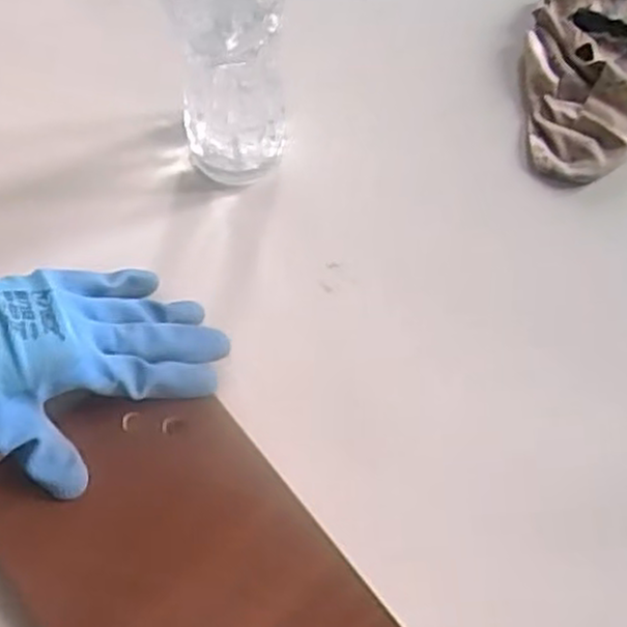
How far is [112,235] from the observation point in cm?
54.1

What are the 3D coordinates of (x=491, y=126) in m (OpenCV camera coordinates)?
(0.128, -0.134, 0.583)

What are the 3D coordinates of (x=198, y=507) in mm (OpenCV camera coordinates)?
(-68, 114, 465)

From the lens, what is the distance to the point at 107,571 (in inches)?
17.81

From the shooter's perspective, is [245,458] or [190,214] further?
[190,214]

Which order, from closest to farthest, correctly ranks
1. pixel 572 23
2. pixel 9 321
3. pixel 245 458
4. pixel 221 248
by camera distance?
pixel 9 321 < pixel 245 458 < pixel 221 248 < pixel 572 23

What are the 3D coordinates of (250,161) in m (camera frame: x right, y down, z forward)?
(-0.043, -0.104, 0.541)

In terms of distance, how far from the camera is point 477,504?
1.610 ft

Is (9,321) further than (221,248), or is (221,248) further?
(221,248)

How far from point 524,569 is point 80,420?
0.28 metres

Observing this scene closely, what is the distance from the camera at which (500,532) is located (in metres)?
0.48

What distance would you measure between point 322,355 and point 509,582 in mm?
176

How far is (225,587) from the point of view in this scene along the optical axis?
45.1 cm

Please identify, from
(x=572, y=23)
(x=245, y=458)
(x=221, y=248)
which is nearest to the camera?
(x=245, y=458)

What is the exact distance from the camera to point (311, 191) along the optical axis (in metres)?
0.56

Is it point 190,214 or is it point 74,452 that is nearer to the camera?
point 74,452

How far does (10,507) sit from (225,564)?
5.20 inches

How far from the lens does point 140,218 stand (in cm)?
54.1

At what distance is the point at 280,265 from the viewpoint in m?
0.53

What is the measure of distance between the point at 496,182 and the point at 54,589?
394 millimetres

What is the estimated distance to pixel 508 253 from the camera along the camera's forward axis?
1.803 feet

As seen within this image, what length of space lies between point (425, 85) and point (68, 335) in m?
0.32

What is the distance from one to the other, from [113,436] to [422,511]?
7.65 inches
